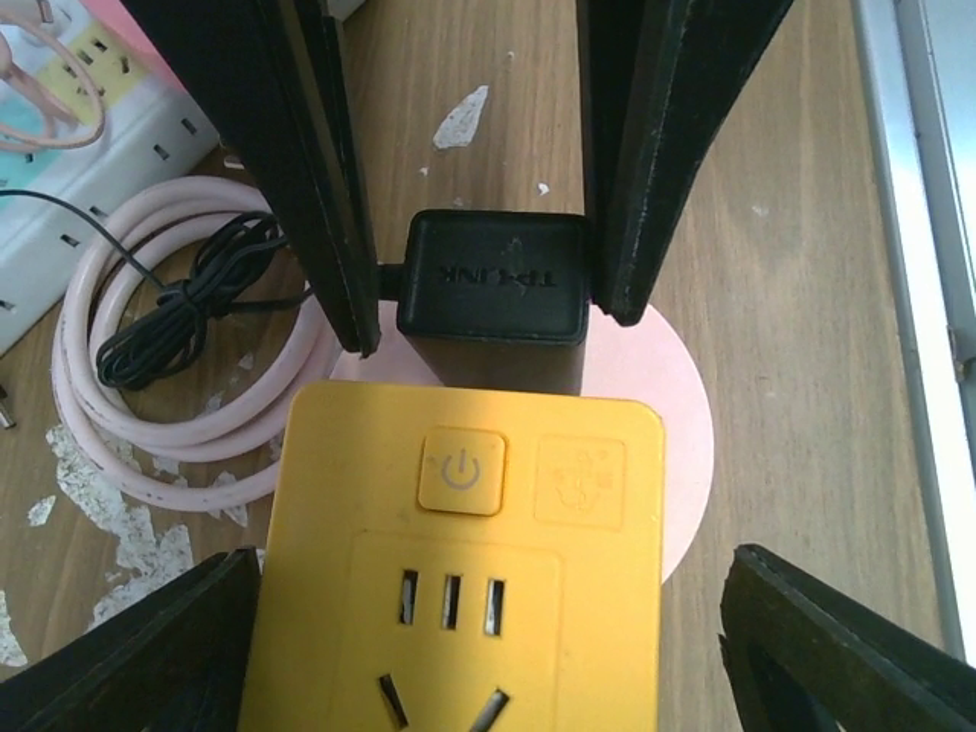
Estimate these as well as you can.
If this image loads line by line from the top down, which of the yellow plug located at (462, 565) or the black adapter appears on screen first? The black adapter.
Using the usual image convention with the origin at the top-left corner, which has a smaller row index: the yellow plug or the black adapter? The black adapter.
